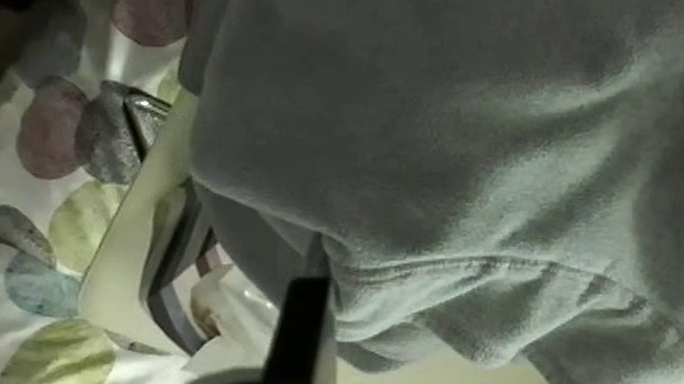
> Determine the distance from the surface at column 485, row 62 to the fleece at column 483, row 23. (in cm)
About 1.5 centimeters
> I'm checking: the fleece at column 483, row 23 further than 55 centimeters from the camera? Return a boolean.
False
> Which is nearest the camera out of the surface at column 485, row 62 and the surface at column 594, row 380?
The surface at column 485, row 62
